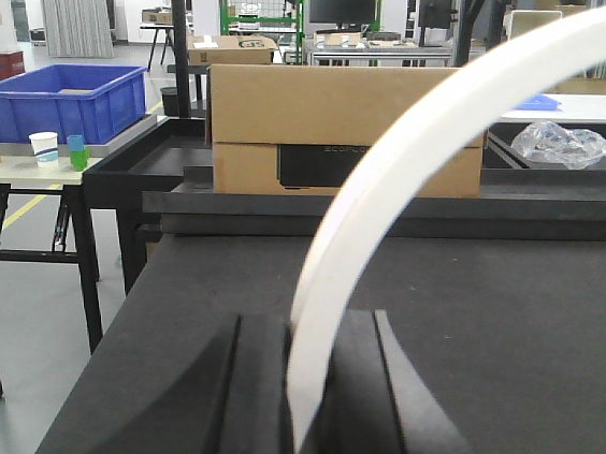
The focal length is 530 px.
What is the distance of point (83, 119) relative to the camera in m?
1.457

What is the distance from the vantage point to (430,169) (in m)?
0.085

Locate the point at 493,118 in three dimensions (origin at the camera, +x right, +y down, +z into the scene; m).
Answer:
(0.031, -0.017, 0.085)

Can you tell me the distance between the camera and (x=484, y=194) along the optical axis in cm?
109.4

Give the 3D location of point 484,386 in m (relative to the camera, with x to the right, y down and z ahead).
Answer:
(0.201, 0.177, 0.606)

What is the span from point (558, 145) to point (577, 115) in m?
0.572

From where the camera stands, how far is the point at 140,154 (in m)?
1.603

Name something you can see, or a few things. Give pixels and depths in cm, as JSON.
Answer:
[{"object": "blue bin", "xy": [58, 100], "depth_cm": 143.2}, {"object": "PVC pipe", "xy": [394, 166], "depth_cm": 8.4}, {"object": "box", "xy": [341, 123], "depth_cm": 89.3}]

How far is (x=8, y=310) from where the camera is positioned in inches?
81.33

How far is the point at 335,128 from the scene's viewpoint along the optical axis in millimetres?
896

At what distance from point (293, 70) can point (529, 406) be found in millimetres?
584

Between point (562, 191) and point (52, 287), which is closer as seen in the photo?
point (562, 191)

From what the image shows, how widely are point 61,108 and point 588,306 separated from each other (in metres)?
1.335

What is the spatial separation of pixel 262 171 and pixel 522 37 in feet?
2.769

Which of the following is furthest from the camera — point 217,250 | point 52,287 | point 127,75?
point 52,287

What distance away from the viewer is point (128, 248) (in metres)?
1.467

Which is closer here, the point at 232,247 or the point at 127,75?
the point at 232,247

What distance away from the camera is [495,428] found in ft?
1.812
